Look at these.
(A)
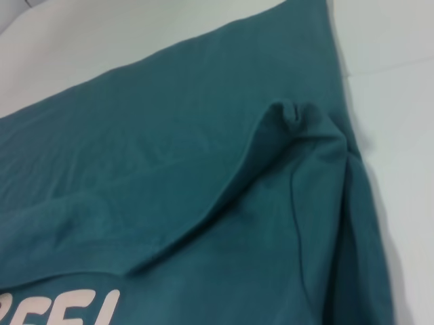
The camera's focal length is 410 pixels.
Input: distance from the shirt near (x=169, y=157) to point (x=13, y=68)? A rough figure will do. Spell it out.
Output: fifty-five centimetres
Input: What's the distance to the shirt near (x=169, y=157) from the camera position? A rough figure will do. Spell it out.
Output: thirty-seven centimetres
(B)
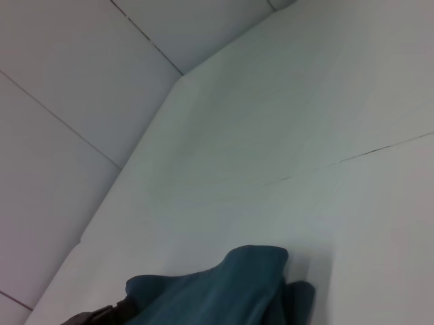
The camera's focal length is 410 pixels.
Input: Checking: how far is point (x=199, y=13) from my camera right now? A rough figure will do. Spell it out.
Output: one hundred six centimetres
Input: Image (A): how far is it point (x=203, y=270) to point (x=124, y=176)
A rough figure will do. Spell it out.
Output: fifteen centimetres
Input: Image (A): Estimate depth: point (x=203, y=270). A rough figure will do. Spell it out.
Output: twenty-six centimetres
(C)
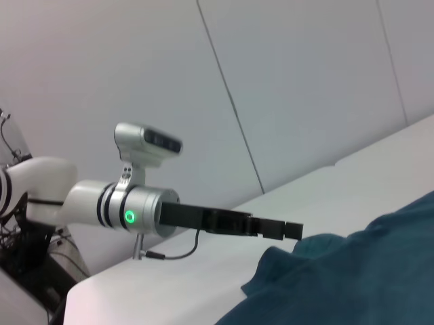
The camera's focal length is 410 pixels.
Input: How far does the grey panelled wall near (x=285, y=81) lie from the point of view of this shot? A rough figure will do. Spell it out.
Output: eighty-eight centimetres
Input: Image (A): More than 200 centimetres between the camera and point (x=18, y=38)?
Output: no
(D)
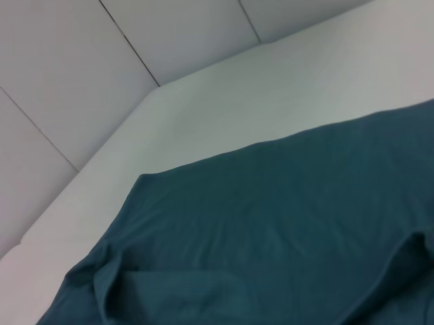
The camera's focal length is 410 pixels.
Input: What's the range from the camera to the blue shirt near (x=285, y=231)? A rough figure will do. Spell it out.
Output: forty-three centimetres
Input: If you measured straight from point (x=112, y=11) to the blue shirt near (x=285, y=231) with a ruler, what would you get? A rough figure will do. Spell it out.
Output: eighty-nine centimetres
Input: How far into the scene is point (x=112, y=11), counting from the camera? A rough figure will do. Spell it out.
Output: one hundred ten centimetres
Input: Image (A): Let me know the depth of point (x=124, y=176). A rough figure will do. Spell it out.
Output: thirty-eight centimetres
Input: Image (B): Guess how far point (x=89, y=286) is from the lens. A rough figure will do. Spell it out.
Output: seventy-two centimetres
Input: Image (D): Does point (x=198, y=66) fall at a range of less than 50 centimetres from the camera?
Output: no
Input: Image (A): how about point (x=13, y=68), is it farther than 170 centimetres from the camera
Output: no
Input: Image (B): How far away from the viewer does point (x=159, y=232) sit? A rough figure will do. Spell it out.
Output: sixty-six centimetres
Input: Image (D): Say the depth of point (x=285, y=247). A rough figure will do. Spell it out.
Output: forty-one centimetres
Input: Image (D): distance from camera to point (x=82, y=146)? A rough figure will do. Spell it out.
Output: one hundred three centimetres
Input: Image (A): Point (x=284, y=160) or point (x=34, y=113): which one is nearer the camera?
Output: point (x=284, y=160)
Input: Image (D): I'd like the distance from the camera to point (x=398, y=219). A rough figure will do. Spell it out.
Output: thirty-six centimetres
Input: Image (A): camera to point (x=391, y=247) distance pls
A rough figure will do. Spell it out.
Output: twenty-three centimetres
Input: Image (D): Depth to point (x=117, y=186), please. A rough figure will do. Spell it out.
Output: eighty centimetres
